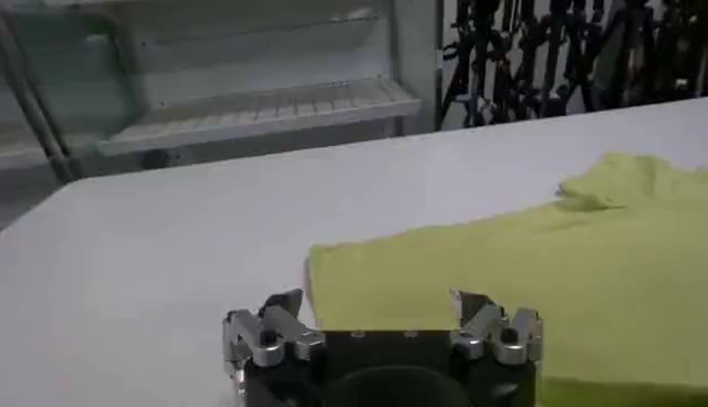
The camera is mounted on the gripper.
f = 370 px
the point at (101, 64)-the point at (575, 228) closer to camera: The point at (575, 228)
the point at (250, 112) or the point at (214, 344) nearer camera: The point at (214, 344)
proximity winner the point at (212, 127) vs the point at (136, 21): The point at (212, 127)
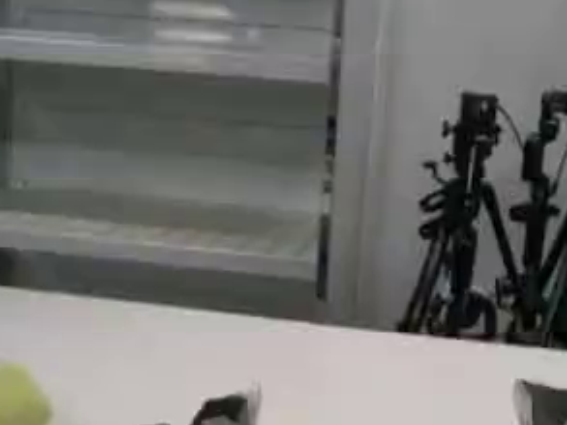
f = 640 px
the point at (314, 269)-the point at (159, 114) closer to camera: The point at (314, 269)
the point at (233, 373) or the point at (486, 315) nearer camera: The point at (233, 373)
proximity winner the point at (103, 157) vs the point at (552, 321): The point at (552, 321)
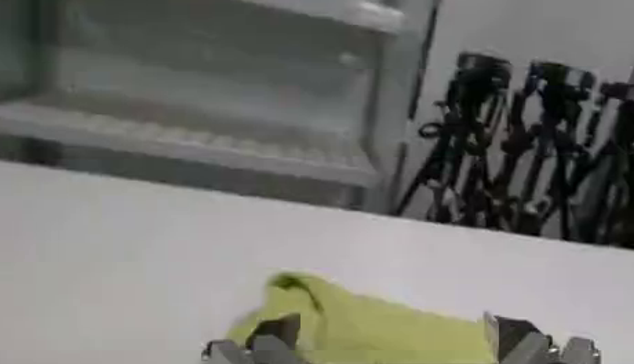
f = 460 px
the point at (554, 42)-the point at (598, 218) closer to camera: The point at (598, 218)
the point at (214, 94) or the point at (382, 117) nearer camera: The point at (382, 117)
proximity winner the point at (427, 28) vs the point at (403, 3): The point at (427, 28)
